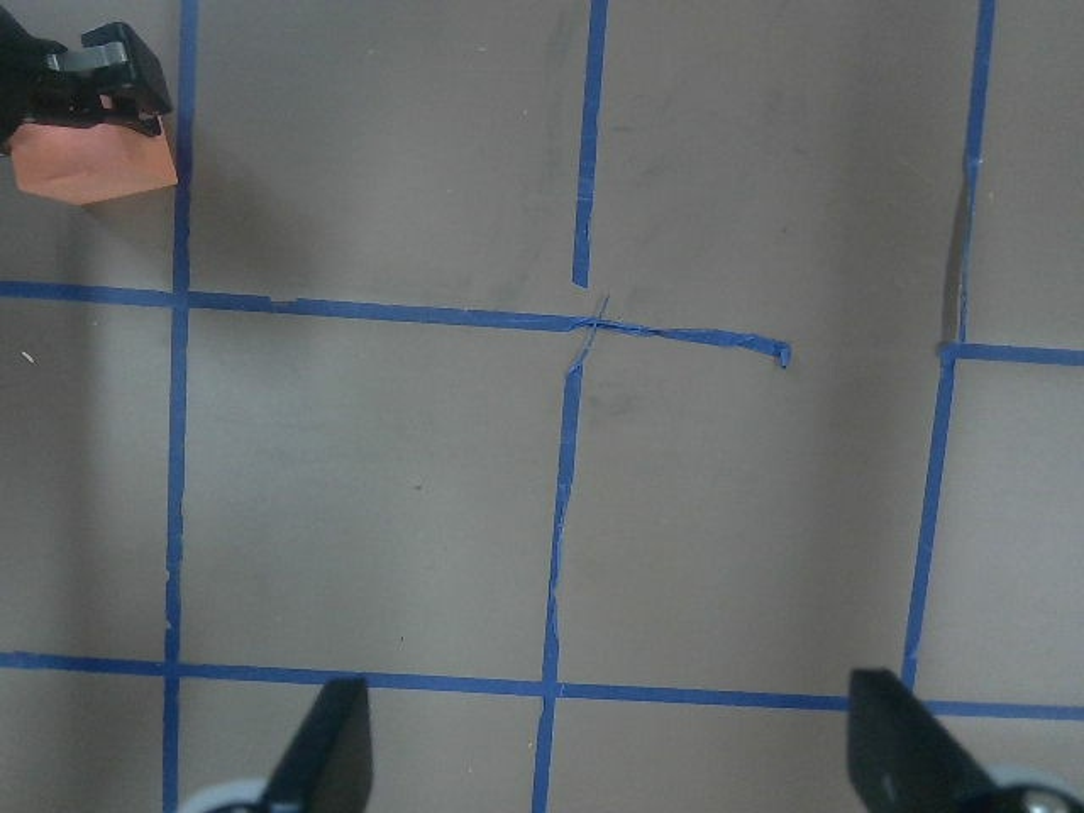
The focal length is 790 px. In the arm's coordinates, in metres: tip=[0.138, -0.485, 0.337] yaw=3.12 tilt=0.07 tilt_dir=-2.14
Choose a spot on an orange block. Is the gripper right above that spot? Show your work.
Orange block: at (107, 161)
Going straight down, the gripper lands at: (550, 476)
Gap right in the picture ≈ -0.231 m
Gap up in the picture ≈ 0.183 m
Picture right, in the arm's axes = (cos(yaw), sin(yaw)) = (cos(3.12), sin(3.12)) = (-1.000, 0.022)
Picture up, in the arm's axes = (-sin(yaw), cos(yaw)) = (-0.022, -1.000)
Move = gap right × picture right + gap up × picture up = -0.231 × (-1.000, 0.022) + 0.183 × (-0.022, -1.000) = (0.227, -0.188) m
Target = tip + move = (0.138, -0.485) + (0.227, -0.188) = (0.365, -0.673) m
Length of the move = √(0.227² + (-0.188)²) = 0.295 m
Lined up (within 0.02 m)? 0.295 ≥ 0.02, so no
